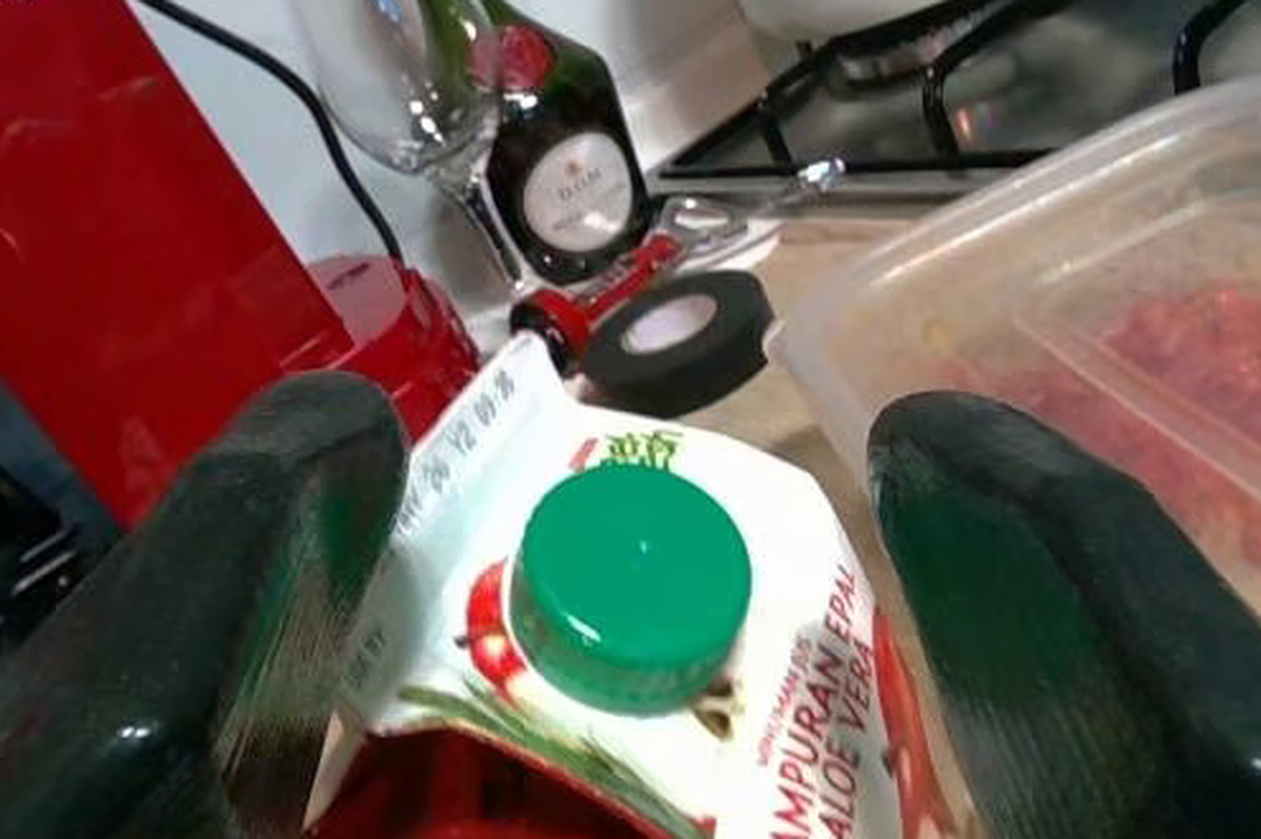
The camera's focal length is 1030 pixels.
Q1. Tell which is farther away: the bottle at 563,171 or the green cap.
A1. the bottle

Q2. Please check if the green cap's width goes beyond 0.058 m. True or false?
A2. false

